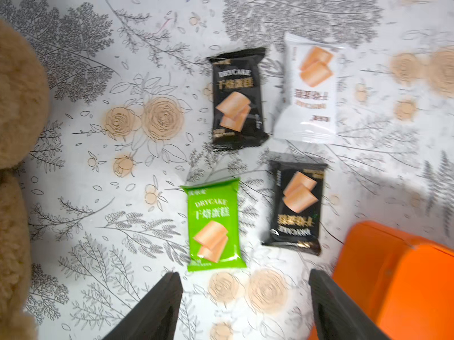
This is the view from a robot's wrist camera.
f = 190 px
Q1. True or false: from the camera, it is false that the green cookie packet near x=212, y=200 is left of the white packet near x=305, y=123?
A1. False.

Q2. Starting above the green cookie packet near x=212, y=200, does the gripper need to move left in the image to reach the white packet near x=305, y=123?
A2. No.

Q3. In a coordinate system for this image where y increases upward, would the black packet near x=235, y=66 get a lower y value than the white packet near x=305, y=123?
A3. No.

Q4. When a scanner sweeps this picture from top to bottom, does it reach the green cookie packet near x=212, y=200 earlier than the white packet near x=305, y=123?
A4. No.

